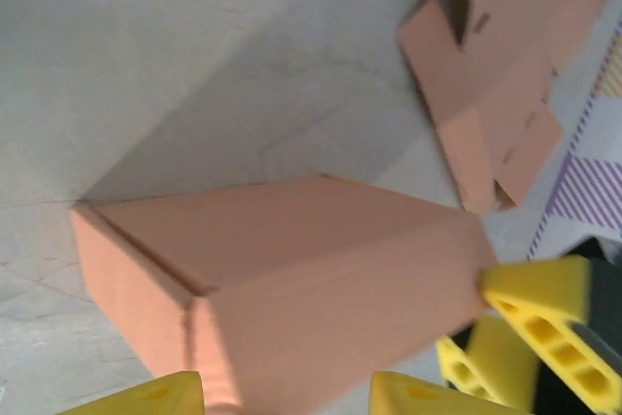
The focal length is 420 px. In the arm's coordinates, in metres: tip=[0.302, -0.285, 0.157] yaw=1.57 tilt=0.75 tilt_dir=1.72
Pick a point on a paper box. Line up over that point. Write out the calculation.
Paper box: pixel (290, 289)
Going straight down, the gripper lands at: (237, 358)
Error right in the image ≈ 0.023 m
Error up in the image ≈ 0.009 m
Image right, in the arm's axes = (cos(yaw), sin(yaw)) = (cos(1.57), sin(1.57)) = (0.001, 1.000)
Image up, in the arm's axes = (-sin(yaw), cos(yaw)) = (-1.000, 0.001)
Move = error right × image right + error up × image up = 0.023 × (0.001, 1.000) + 0.009 × (-1.000, 0.001) = (-0.009, 0.023) m
Target = tip + move = (0.302, -0.285) + (-0.009, 0.023) = (0.293, -0.262) m
Distance to move = √((-0.009)² + 0.023²) = 0.025 m
Lined up to begin with (within 0.02 m)? 0.025 ≥ 0.02, so no
